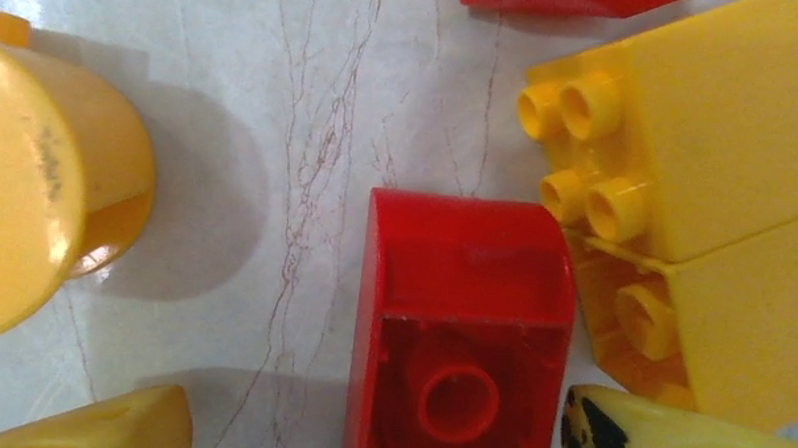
In top-left-origin pixel coordinates, would checking whether the y of the yellow lego at column 679, row 163 is below the y of the upturned red lego at column 461, row 362 numerically return true? Answer in JSON.
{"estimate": "yes"}
If the yellow lego at column 679, row 163 tows the upturned red lego at column 461, row 362 behind it, which way is the pair heading in the image, left or right? Answer in JSON.
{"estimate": "right"}
With left and right reversed by mistake, which of the yellow lego at column 679, row 163 or the upturned red lego at column 461, row 362 would be picked as 'the one on the right'? Answer in JSON.
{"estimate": "the upturned red lego"}
If the photo is rotated 90 degrees clockwise, which ends up farther right: the yellow lego at column 679, row 163 or the upturned red lego at column 461, row 362? Answer in JSON.
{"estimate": "the yellow lego"}
